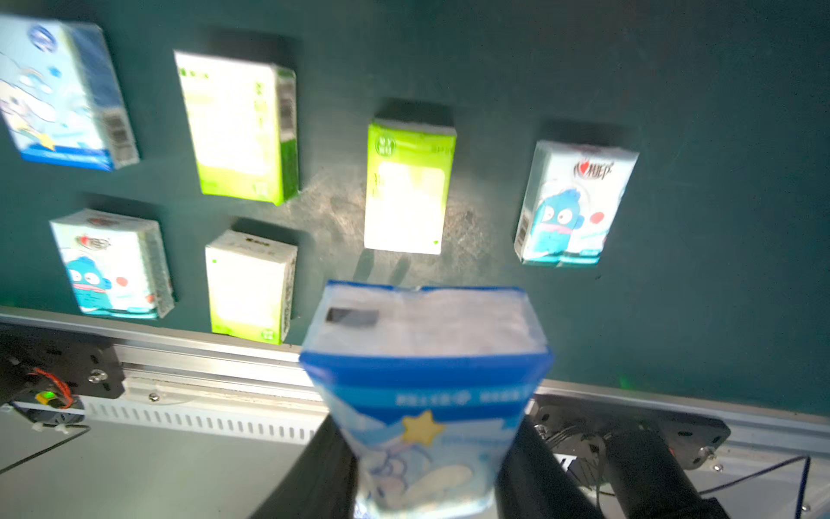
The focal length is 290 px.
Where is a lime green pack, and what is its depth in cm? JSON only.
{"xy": [410, 148], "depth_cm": 17.0}
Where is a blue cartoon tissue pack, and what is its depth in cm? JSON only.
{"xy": [430, 433], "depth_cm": 6.3}
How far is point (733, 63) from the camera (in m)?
0.173
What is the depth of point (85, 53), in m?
0.159
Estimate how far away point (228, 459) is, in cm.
33.1
